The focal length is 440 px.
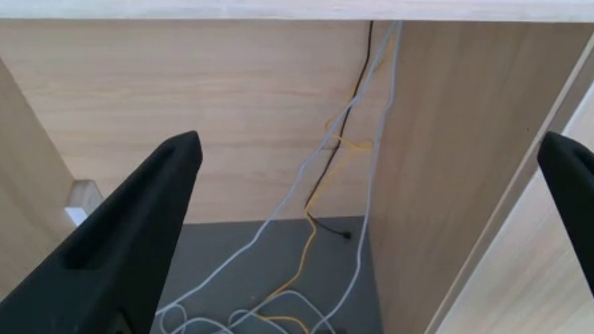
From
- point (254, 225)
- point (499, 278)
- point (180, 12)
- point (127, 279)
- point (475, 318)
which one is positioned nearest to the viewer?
point (127, 279)

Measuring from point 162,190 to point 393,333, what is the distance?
38.33 inches

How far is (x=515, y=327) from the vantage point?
67.4cm

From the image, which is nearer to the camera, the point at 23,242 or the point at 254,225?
the point at 23,242

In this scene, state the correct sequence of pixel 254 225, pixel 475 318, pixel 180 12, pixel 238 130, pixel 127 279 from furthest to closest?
pixel 254 225 → pixel 238 130 → pixel 475 318 → pixel 180 12 → pixel 127 279

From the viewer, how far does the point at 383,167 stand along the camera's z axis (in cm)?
100.1

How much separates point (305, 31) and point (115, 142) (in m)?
0.504

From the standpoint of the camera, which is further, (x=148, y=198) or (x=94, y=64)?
(x=94, y=64)

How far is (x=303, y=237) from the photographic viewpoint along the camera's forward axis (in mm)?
1220

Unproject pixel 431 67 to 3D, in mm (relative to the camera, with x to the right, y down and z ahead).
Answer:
(206, -151, 651)

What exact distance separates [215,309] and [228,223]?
0.239 m

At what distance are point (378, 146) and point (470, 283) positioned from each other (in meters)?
0.530

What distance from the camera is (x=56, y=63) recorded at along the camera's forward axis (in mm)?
875

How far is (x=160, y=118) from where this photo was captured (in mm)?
980

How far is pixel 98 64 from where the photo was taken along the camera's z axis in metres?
0.878

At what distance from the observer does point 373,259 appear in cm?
117.4

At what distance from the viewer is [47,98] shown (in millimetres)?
933

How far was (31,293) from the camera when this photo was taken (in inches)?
3.04

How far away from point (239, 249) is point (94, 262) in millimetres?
1151

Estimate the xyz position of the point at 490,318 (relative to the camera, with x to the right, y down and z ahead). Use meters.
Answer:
(0.292, 0.229, 0.638)

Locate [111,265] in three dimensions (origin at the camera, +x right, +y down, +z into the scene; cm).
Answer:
(-3.3, 1.8, 8.2)

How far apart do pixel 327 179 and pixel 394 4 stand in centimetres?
89.1
